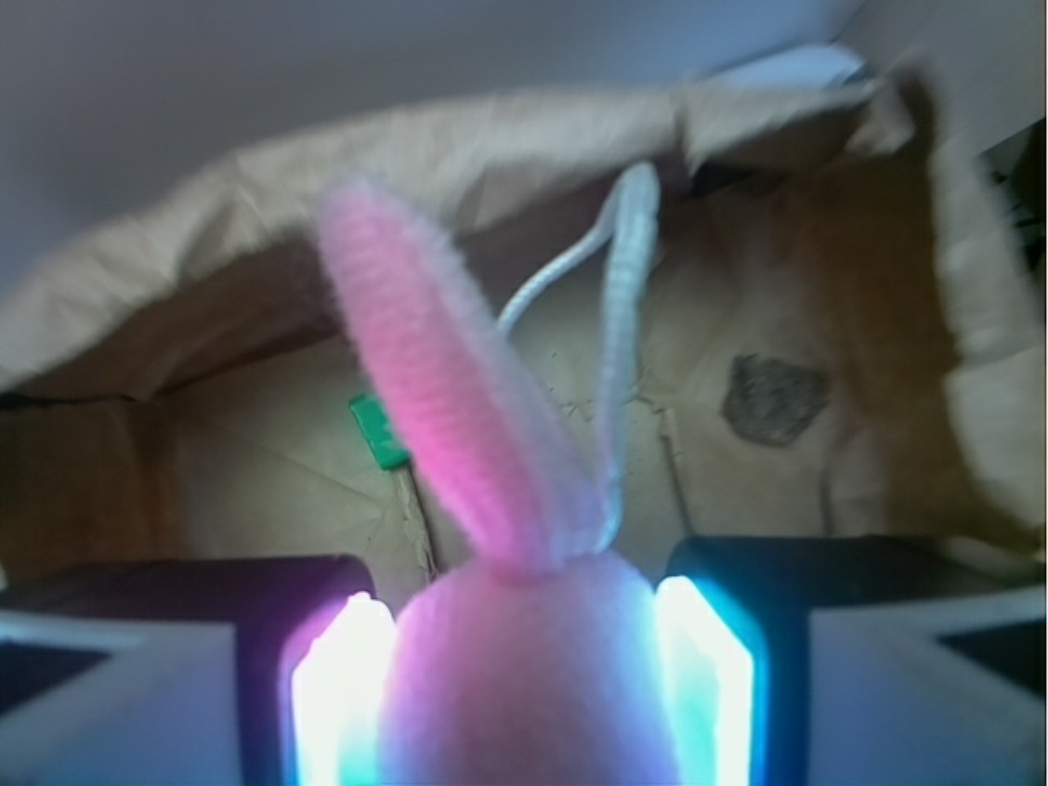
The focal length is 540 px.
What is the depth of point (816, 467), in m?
0.20
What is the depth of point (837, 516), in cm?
19.8
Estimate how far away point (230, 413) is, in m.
0.22
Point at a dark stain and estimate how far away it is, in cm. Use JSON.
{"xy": [773, 398], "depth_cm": 19.2}
